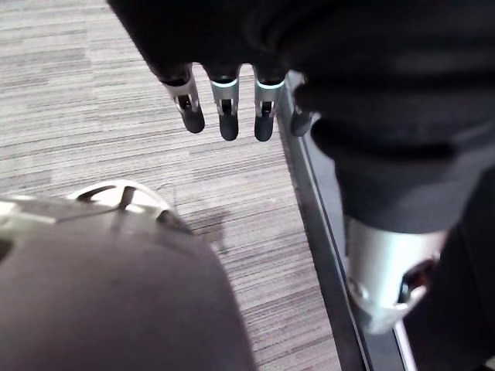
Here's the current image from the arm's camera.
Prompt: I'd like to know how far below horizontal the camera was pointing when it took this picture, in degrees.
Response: 76

